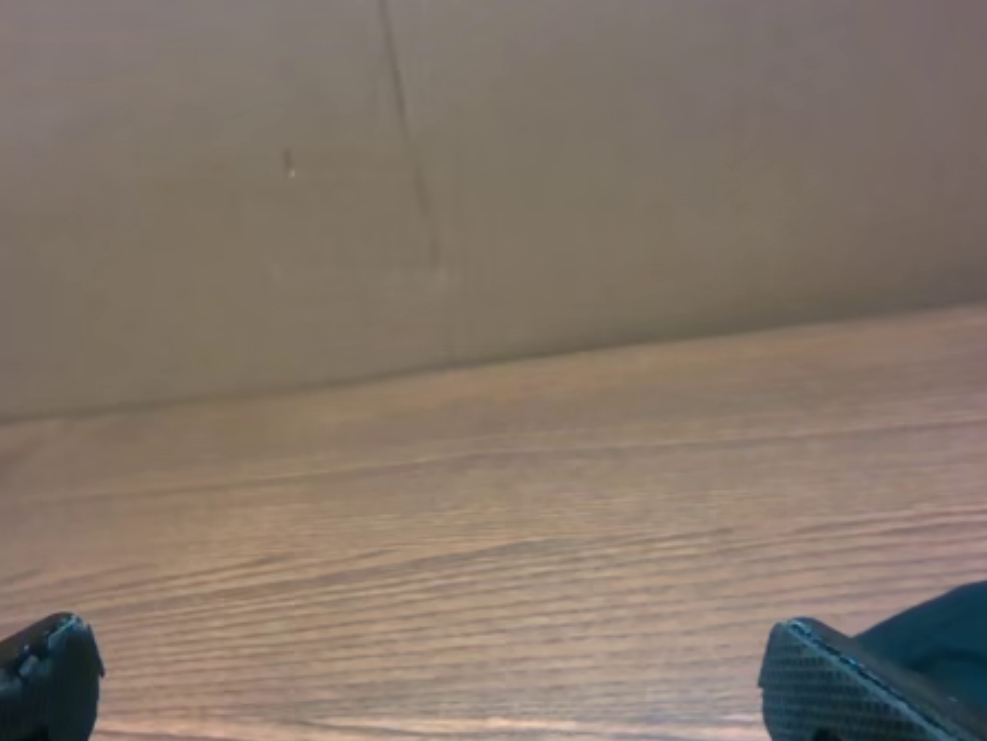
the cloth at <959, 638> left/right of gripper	right
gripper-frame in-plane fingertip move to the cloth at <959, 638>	8.4 inches right / 5.5 inches down
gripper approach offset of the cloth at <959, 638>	5.9 inches
